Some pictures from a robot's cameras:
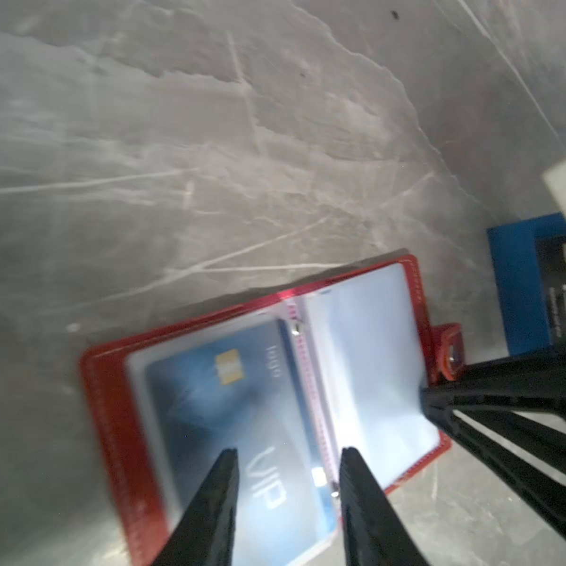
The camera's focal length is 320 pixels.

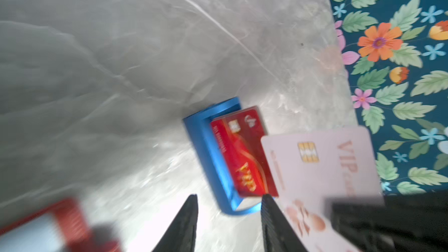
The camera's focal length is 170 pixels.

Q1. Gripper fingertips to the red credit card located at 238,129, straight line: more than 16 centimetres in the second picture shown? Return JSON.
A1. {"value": false}

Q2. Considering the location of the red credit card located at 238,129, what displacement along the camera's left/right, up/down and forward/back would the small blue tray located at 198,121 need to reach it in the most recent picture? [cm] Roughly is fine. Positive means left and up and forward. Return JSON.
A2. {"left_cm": -4, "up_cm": -1, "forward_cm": 0}

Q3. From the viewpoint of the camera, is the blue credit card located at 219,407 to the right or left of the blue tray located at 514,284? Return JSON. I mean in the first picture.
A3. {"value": "left"}

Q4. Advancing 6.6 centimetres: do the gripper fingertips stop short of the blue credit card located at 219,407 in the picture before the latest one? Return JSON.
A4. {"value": false}

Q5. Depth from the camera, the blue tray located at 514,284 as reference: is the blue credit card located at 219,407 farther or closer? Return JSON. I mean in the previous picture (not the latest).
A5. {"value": "closer"}

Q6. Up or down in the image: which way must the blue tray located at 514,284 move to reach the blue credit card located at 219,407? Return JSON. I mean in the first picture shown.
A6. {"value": "down"}

